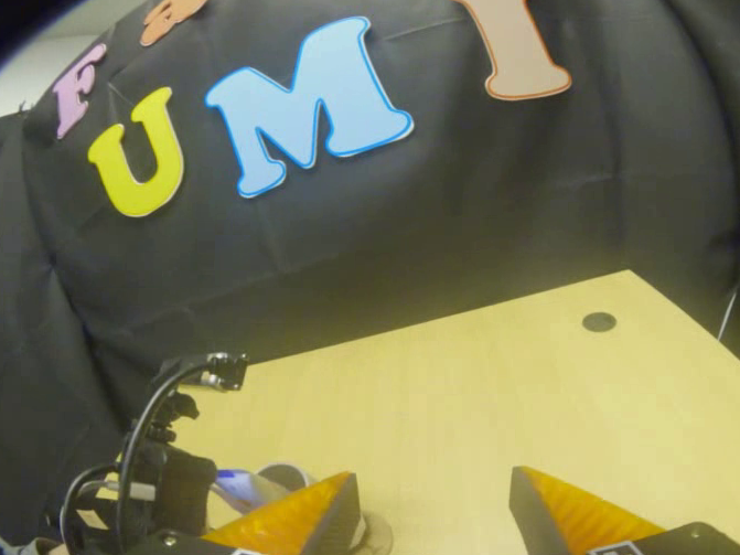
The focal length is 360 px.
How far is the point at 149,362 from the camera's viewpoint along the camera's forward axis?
2.840 feet

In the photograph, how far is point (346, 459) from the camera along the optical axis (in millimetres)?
392

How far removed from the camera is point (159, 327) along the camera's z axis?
2.686ft

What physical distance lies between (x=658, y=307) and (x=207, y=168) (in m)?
0.89

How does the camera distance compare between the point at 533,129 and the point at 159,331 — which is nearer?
the point at 533,129

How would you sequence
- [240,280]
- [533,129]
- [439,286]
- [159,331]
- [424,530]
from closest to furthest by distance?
[424,530], [533,129], [439,286], [240,280], [159,331]

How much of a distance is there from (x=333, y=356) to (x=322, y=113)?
51.0cm

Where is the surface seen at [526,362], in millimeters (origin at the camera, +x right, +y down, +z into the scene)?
(214, 130, 441)

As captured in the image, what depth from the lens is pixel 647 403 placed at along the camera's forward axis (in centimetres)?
27.8

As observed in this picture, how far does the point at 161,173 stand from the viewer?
696mm

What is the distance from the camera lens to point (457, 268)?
61.2 cm

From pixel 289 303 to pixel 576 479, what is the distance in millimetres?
625

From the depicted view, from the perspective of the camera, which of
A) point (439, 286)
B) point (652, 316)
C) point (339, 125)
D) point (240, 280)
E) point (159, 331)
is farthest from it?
point (159, 331)

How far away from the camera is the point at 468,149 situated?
0.52 meters

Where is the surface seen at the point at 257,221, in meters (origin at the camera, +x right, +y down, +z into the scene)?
(-0.227, -0.131, 0.682)

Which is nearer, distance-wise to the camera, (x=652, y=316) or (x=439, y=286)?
(x=652, y=316)

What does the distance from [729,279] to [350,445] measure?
31.37 inches

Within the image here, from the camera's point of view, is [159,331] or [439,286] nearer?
[439,286]

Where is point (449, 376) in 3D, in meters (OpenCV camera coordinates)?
(0.113, 0.162, 0.483)

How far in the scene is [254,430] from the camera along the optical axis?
51.6 centimetres

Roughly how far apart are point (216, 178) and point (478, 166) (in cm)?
51.1

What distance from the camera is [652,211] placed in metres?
0.47

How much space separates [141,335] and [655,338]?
114.1 centimetres
